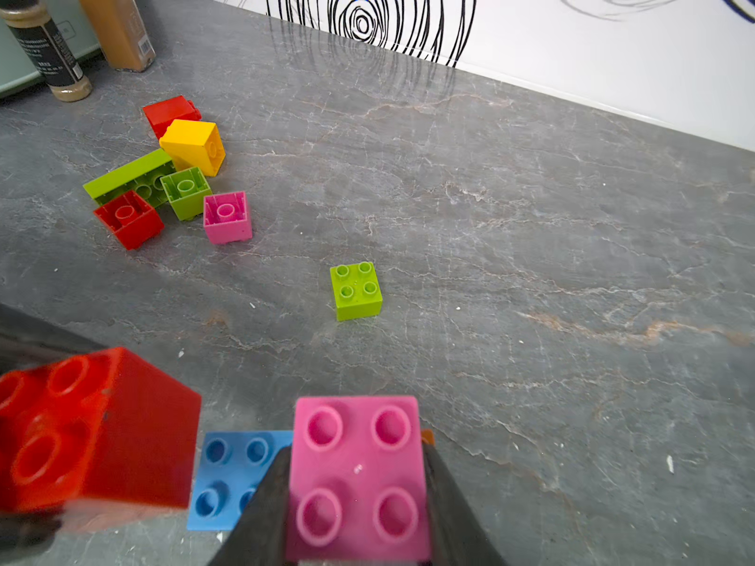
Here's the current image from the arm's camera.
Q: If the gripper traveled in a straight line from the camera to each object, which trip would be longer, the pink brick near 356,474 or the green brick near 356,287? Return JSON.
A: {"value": "the green brick"}
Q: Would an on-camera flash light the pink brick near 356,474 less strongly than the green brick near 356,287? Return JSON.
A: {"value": "no"}
